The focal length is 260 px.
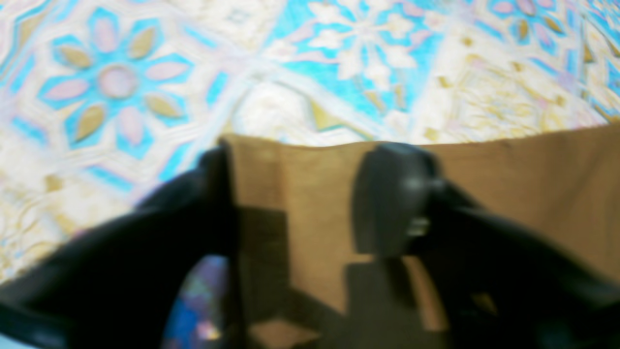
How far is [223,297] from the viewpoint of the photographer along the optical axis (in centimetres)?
10.4

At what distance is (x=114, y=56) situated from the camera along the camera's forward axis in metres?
0.117

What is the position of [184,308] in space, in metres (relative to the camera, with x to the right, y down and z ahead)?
(-0.054, 0.054, 0.108)

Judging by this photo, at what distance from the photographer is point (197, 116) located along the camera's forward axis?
11.9 cm

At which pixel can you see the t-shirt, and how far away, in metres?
(509, 193), 0.129 metres

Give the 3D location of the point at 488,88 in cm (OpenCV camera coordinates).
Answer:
(9.9, -5.1, 15.0)

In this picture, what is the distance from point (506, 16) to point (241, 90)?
17.1 cm

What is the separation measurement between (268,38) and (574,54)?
0.648 ft

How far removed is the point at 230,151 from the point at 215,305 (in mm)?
64

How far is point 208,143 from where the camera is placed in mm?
118

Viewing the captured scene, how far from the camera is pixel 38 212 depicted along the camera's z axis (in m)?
0.103

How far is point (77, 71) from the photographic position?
0.113m

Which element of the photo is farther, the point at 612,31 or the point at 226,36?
the point at 612,31

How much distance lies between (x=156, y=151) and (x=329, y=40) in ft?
0.325

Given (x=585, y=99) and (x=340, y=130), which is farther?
(x=585, y=99)

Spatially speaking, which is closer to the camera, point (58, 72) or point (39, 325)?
point (39, 325)

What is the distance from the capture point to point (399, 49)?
0.143 meters

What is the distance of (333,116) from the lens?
0.131m
